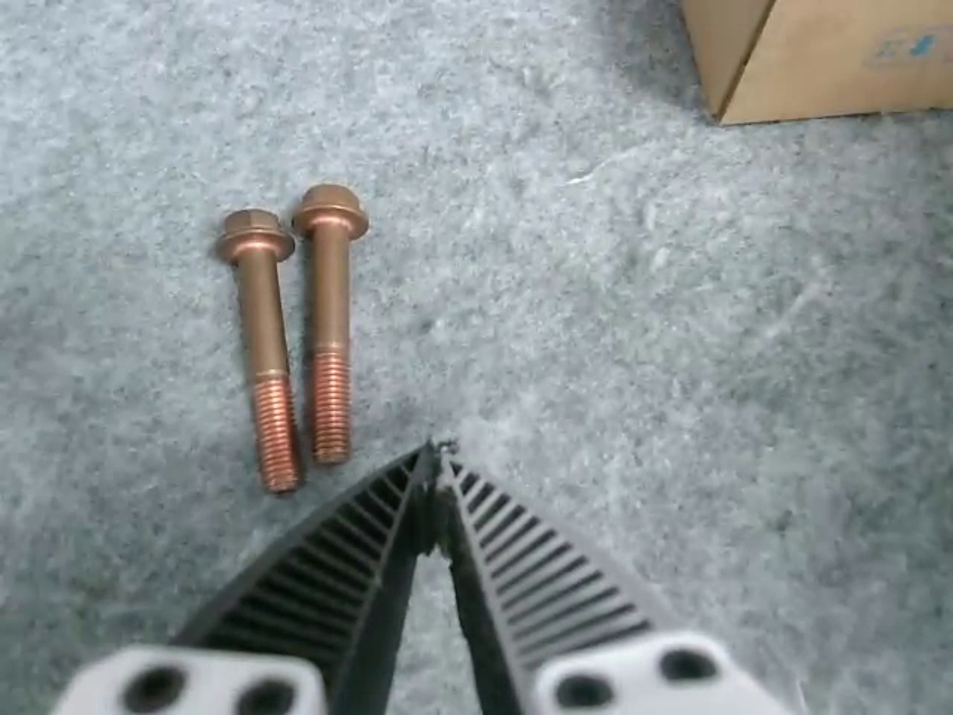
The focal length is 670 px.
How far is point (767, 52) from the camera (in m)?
0.18
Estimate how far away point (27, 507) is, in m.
0.17
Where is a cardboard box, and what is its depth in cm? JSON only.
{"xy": [776, 58], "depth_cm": 17.8}
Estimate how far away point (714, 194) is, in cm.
19.2
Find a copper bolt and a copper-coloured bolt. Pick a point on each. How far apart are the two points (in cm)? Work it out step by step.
Copper bolt: at (253, 242), depth ≈ 17.8 cm
Copper-coloured bolt: at (329, 216), depth ≈ 17.9 cm
Difference across the image ≈ 2.1 cm
Depth difference = 17.9 − 17.8 = 0.1 cm
Total distance = √(difference across the image² + depth difference²) = √(2.1² + 0.1²) = 2.1 cm
